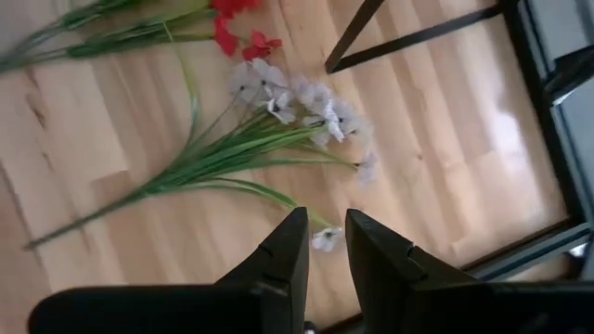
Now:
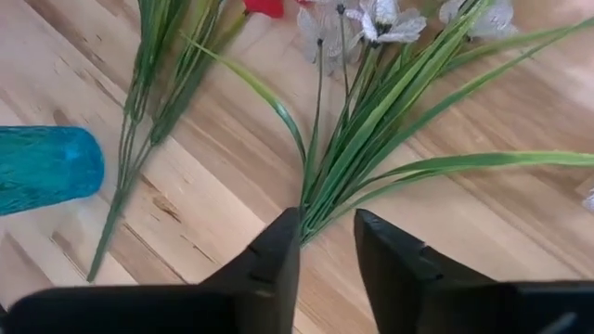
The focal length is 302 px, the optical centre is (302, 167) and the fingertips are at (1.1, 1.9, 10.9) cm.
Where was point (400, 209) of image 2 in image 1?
[223, 204]
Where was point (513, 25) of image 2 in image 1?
[327, 146]
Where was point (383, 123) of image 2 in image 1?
[248, 152]
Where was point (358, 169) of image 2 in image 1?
[218, 168]
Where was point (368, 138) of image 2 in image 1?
[235, 154]
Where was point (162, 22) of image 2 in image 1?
out of view
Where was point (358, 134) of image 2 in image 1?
[232, 149]
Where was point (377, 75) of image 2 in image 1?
[259, 125]
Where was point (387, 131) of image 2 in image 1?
[247, 157]
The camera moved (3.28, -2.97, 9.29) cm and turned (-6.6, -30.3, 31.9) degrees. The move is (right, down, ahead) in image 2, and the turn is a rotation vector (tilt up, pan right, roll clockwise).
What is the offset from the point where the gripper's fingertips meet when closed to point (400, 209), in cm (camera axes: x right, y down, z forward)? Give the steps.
Same point in image 1: (223, 204)
Lens distortion: small
Without the rotation = (223, 204) rotated by (6.6, 30.3, -31.9) degrees = (401, 162)
Parallax in y = 162 - 209 = -47 px
Pixels from centre = 162 - 167 = -5 px
Depth = (focal length * move down - pixels from centre * move ahead) / parallax = (302 * (-2.97) - (-5) * 9.29) / (-47) = (-896.94 - (-46.45)) / (-47) = -850.49 / (-47) = 18.1 cm
Right of the camera = (x - centre x) * depth / focal length = (400 - 302) * 18.1 / 302 = 5.9 cm
Down from the camera = (y - centre y) * depth / focal length = (209 - 167) * 18.1 / 302 = 2.5 cm
Offset = (right, down, depth) - fingertips = (5.9, 2.5, 18.1) - (1.1, 1.9, 10.9) = (4.8, 0.6, 7.2) cm
Would the fingertips close on that exact spot? no
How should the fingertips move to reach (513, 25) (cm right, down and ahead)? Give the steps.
Same point in image 1: (327, 146)
Lens distortion: small, but the shift is too small to rely on once the turn is undone
Depth by eye: about 14.5 cm
Right of the camera: about 10.3 cm
Down from the camera: about -6.9 cm
Offset = (right, down, depth) - fingertips = (10.3, -6.9, 14.5) - (1.1, 1.9, 10.9) = (9.2, -8.8, 3.6) cm
Would the fingertips close on that exact spot? no
